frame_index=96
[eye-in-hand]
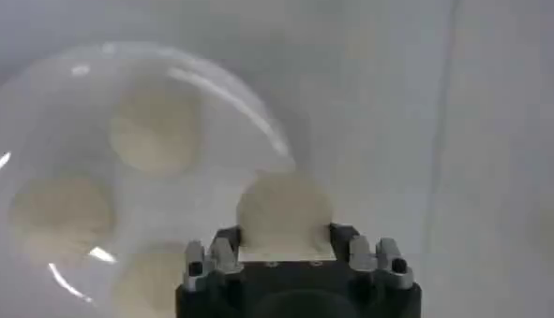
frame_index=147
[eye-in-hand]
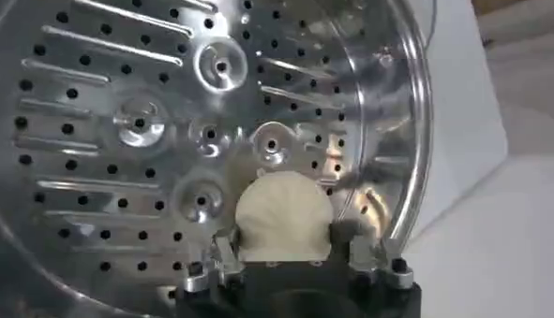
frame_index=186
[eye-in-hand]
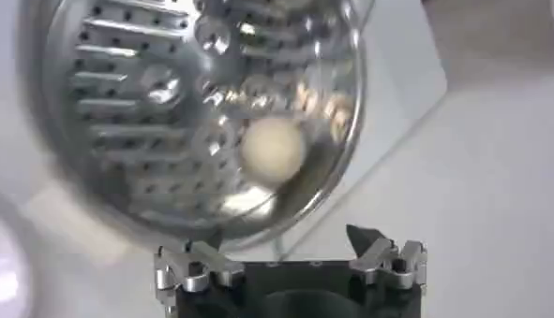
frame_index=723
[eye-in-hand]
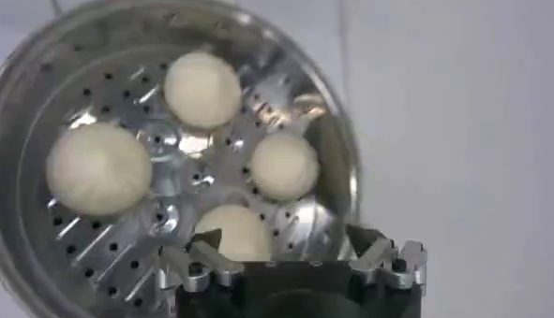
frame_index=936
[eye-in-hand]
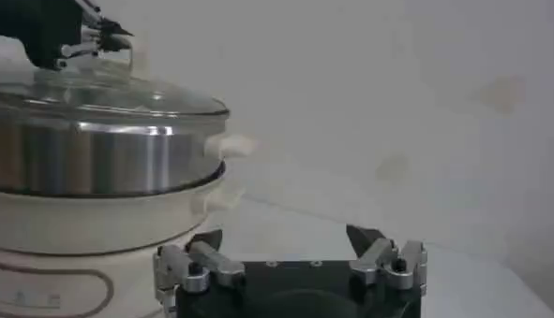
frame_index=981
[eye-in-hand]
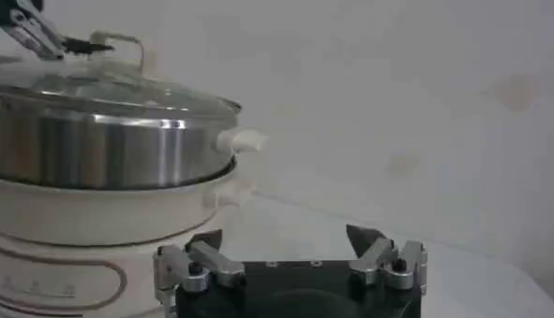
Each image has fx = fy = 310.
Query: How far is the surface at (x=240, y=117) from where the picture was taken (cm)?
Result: 69.3 centimetres.
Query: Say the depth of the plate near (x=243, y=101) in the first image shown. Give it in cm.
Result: 31.0 centimetres.
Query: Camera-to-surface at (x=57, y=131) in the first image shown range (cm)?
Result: 27.2 centimetres.
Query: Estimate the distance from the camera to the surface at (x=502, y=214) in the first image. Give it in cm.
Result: 42.8 centimetres.
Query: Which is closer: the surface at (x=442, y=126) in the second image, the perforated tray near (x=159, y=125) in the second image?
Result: The perforated tray near (x=159, y=125) in the second image.
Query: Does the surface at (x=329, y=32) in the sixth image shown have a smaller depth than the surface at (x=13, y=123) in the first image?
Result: No.
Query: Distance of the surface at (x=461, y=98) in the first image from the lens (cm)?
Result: 40.5 centimetres.
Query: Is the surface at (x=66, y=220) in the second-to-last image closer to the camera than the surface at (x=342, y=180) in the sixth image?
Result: Yes.
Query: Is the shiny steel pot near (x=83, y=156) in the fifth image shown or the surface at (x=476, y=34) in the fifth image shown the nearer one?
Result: The shiny steel pot near (x=83, y=156) in the fifth image shown.
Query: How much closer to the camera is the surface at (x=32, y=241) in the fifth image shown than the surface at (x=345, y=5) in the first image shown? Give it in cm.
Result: 11.3 centimetres.
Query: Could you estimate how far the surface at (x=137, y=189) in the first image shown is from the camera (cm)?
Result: 29.4 centimetres.
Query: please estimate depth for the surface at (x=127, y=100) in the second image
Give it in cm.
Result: 20.8 centimetres.
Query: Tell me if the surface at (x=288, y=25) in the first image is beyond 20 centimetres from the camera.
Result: Yes.
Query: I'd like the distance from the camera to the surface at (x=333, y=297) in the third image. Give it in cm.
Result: 11.2 centimetres.
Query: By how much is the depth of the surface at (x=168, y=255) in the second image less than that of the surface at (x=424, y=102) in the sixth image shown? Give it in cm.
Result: 35.9 centimetres.
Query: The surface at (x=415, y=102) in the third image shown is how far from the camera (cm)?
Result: 68.2 centimetres.
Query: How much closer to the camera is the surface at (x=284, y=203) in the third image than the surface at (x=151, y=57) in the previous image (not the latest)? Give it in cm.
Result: 38.2 centimetres.
